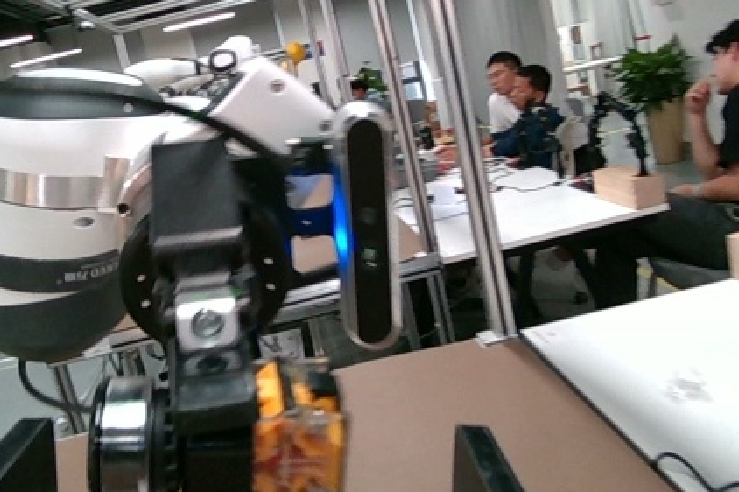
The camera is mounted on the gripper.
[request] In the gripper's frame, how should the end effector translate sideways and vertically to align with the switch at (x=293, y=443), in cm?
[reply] 0.7 centimetres right, 4.7 centimetres down
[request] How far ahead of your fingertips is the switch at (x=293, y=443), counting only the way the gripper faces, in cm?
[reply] ~8.9 centimetres
